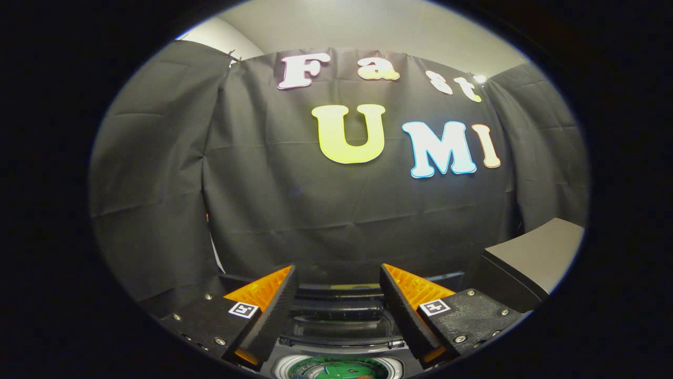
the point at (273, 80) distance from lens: 24.8 inches.
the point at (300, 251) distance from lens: 26.0 inches.
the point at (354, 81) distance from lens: 26.9 inches.
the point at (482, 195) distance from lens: 26.5 inches.
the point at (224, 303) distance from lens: 2.4 inches.
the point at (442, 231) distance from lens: 27.5 inches.
